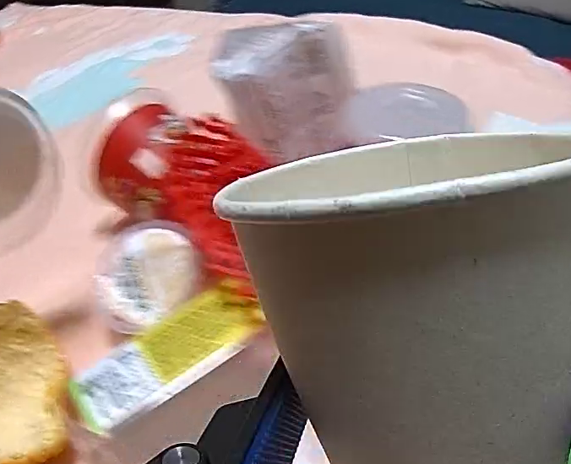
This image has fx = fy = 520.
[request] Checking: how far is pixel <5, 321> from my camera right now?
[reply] 9.9 inches
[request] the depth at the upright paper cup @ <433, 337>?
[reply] 2.8 inches
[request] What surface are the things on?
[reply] A peach-coloured cloth
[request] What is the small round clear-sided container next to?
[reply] It is next to the yellow and white box.
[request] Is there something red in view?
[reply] Yes, there is.
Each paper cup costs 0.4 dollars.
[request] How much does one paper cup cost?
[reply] 0.4 dollars
